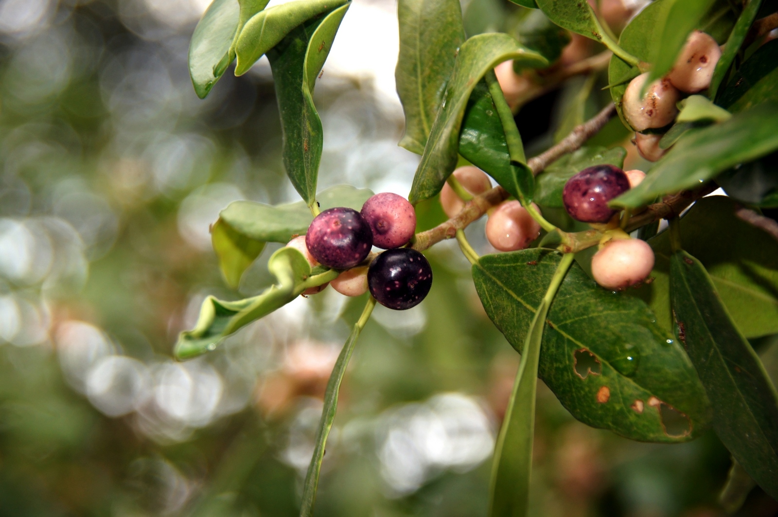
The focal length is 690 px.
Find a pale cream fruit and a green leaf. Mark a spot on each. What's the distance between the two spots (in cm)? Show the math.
Pale cream fruit: at (696, 63), depth ≈ 10.2 cm
Green leaf: at (596, 349), depth ≈ 10.1 cm
Gap in the image plane ≈ 4.5 cm
Depth gap = 10.2 - 10.1 = 0.1 cm
Straight-line distance = √(gap in the image plane² + depth gap²) = √(4.5² + 0.1²) = 4.5 cm
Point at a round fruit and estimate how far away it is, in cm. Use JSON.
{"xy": [400, 278], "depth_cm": 10.5}
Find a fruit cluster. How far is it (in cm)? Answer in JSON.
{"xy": [356, 245], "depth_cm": 10.2}
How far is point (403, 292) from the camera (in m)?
0.105
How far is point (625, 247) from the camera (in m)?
0.100
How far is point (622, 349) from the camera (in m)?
0.099
